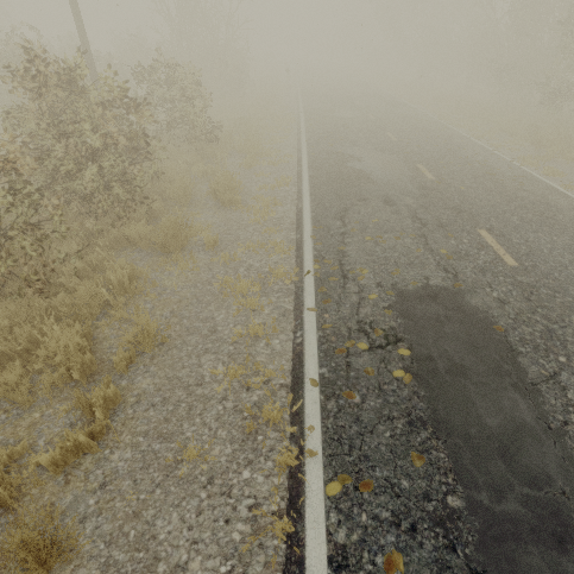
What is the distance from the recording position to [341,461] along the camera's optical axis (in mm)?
3635

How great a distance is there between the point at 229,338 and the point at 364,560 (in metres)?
3.22

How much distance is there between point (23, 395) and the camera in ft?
15.4

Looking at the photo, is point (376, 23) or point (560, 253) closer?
point (560, 253)

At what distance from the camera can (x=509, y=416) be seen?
12.6 feet

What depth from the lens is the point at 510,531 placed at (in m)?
2.96

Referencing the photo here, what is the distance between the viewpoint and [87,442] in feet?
12.9

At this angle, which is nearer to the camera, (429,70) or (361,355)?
(361,355)

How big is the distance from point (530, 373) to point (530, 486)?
1.50 m

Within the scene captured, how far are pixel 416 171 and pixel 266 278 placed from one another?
699cm

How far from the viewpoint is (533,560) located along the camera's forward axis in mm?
2787

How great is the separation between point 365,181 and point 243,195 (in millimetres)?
3434

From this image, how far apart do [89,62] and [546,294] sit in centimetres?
1609

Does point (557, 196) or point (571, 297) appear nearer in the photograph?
point (571, 297)

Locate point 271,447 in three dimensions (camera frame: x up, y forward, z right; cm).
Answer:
(-165, 396, -14)

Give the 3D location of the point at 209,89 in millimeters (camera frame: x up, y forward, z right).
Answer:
(13094, 25602, -5015)

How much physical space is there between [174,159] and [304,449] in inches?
458

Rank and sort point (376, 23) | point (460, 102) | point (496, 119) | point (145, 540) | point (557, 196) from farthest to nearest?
point (376, 23) > point (460, 102) > point (496, 119) > point (557, 196) > point (145, 540)

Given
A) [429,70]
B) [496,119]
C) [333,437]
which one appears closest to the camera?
[333,437]

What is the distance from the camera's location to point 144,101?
9.22 m

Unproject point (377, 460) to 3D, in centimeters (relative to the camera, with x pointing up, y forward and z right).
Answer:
(-166, 360, 88)

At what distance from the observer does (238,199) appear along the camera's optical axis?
9619mm
